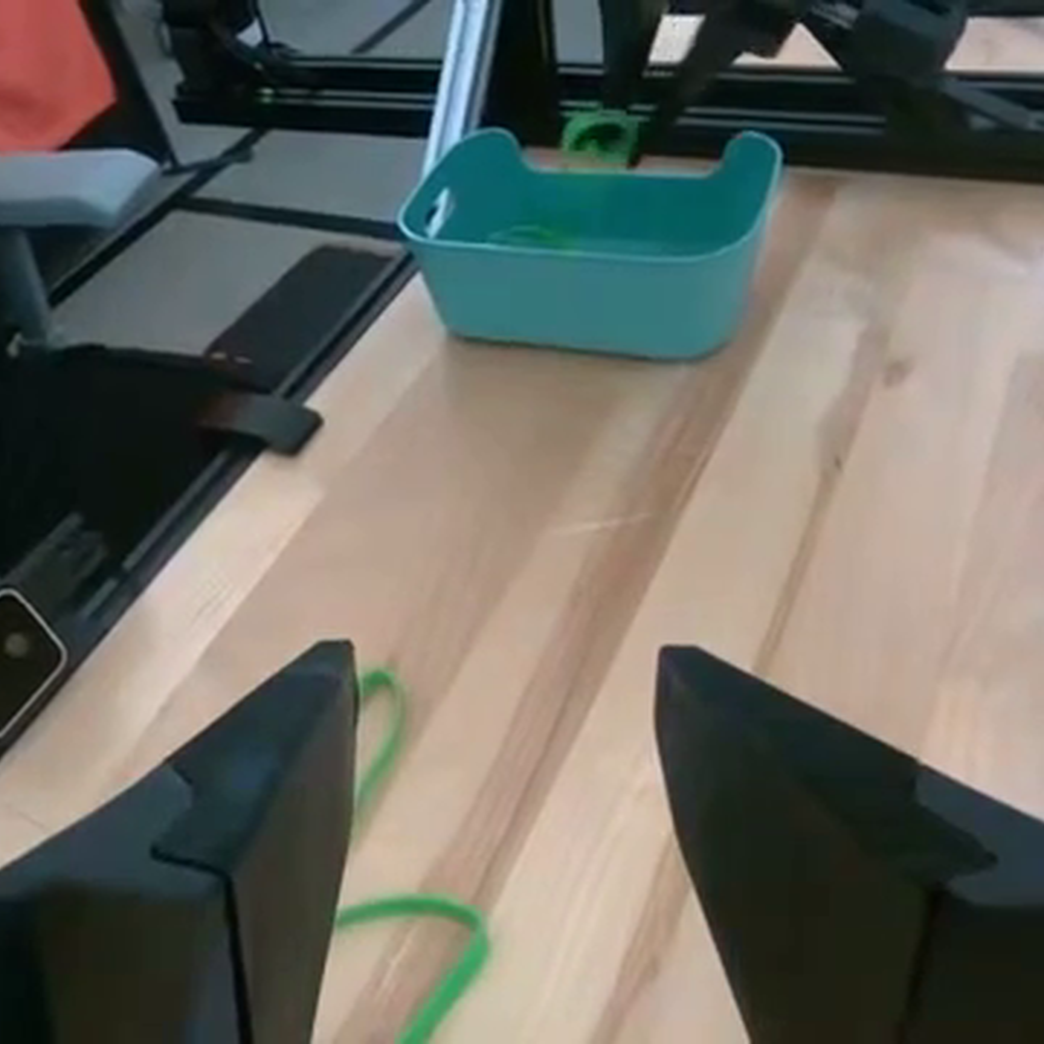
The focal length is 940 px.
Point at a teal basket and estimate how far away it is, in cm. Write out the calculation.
Location: (575, 259)
Endpoints: (407, 243), (757, 247)
Apparent size = √((757 − 407)² + (247 − 243)²) = 350 px
True size ≈ 14.2 cm
Distance from the camera = focal length × true size / apparent size = 940 × 14.2 / 350 = 38.1 cm
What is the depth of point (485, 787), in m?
0.29
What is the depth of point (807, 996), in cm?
7.4
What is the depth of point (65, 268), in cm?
224.2
